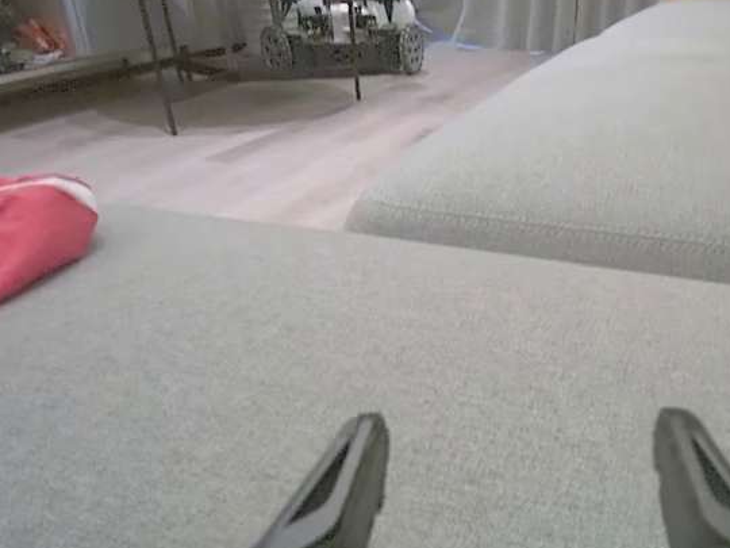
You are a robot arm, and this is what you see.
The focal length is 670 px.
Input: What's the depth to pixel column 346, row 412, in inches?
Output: Estimated at 9 in.
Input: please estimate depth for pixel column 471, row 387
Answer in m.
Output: That's 0.25 m.
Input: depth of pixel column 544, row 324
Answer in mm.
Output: About 289 mm.
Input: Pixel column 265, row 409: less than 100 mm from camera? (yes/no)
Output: no
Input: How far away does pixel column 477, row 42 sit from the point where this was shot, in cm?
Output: Somewhere near 377 cm.
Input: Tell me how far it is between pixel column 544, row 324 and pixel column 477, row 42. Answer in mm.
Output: It's about 3740 mm.
